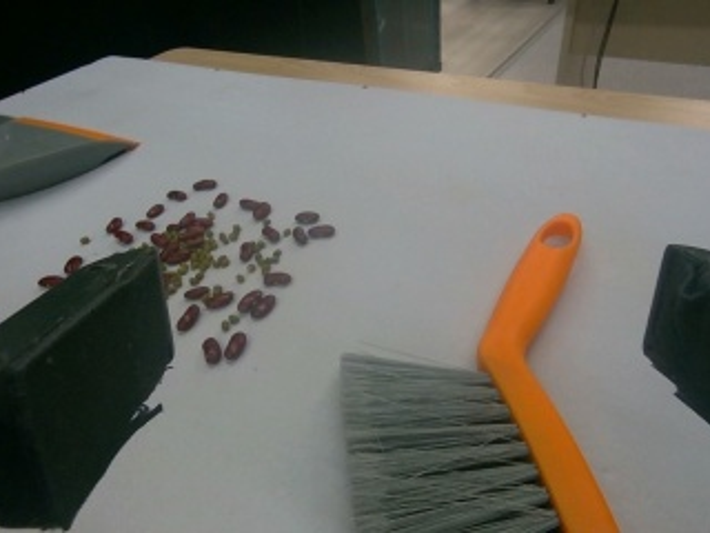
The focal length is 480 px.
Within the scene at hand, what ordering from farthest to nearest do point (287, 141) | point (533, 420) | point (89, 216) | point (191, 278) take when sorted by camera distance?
point (287, 141) > point (89, 216) > point (191, 278) > point (533, 420)

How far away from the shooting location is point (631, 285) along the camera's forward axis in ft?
0.764

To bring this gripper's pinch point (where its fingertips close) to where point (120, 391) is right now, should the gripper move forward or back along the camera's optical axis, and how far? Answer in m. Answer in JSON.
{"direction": "back", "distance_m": 0.042}

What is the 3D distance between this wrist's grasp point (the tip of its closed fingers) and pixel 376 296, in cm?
13.8

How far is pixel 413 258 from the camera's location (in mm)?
268

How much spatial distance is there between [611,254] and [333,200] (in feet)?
0.559

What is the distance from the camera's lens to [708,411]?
0.069 metres

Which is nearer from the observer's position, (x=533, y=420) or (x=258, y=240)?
(x=533, y=420)

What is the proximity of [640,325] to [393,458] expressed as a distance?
129mm

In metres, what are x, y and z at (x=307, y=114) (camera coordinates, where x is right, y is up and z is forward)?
(-0.042, 0.136, 0.432)

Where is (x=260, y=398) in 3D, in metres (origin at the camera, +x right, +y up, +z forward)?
(-0.041, -0.058, 0.211)

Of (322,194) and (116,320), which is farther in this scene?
(322,194)

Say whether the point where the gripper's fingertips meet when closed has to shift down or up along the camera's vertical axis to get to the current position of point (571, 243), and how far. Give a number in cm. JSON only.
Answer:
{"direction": "up", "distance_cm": 2.0}

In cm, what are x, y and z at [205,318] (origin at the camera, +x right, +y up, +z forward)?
(-7.8, -2.7, 25.2)

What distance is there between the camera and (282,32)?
1435mm

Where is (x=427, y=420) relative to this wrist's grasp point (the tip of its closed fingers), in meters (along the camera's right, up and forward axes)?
(0.015, -0.051, 0.074)

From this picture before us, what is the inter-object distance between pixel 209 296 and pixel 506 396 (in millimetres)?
163

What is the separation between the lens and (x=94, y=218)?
13.47 inches

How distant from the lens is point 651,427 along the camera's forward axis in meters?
0.178

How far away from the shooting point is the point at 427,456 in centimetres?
17.7

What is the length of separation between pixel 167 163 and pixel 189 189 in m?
0.055

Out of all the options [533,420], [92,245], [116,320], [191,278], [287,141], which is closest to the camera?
[116,320]

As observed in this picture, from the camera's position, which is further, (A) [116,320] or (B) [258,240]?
(B) [258,240]

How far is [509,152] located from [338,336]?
0.200 m

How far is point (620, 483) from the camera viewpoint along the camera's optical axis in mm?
165

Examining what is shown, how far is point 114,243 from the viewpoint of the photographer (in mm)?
316

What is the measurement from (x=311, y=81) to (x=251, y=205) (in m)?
0.228
